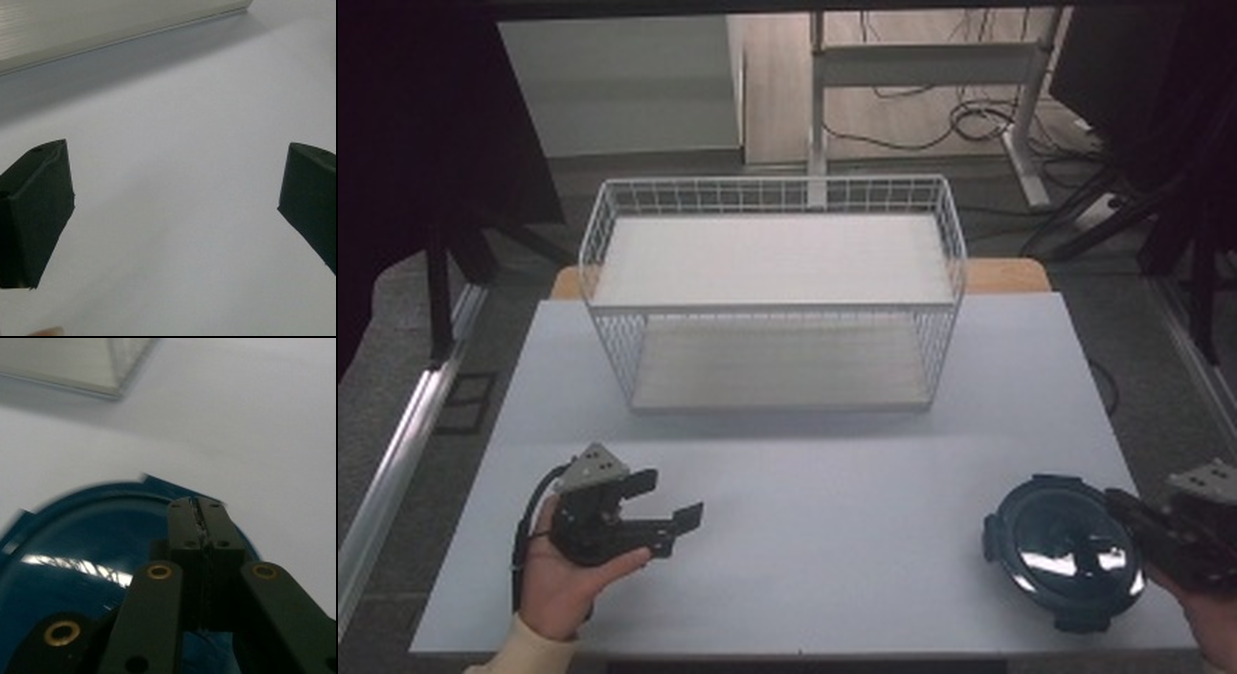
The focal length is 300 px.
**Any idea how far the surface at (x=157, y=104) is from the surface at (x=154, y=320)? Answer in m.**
Somewhere around 0.162 metres.

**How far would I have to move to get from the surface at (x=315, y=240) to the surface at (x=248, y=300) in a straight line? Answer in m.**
0.105 metres

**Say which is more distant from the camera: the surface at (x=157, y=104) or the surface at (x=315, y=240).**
Looks like the surface at (x=157, y=104).

